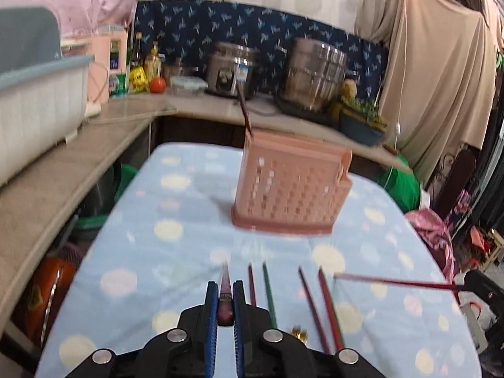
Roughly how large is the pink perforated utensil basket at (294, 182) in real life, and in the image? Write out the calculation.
Real size ≈ 15.8 cm
Opposite edges: (285, 233), (303, 138)
Apparent size = √((303 - 285)² + (233 - 138)²) = 97 px
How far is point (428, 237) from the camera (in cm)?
93.8
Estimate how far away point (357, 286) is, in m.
0.330
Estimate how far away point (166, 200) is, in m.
0.419
